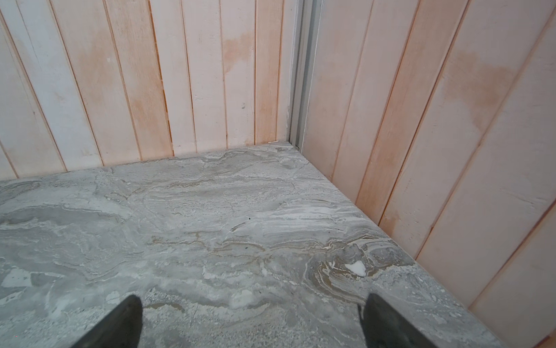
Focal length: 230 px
[request] which is nearer, the point at [511, 317] or the point at [199, 6]
[reply] the point at [511, 317]
[request] At what distance from the camera does the point at [425, 235] appear? Roughly is fine.
[reply] ~31 centimetres
[request] What distance is the point at [159, 162] from the camera at? Roughly is fine.
[reply] ~42 centimetres
[request] From the camera, how far is the point at [14, 83]? Roughly is fine.
[reply] ~31 centimetres
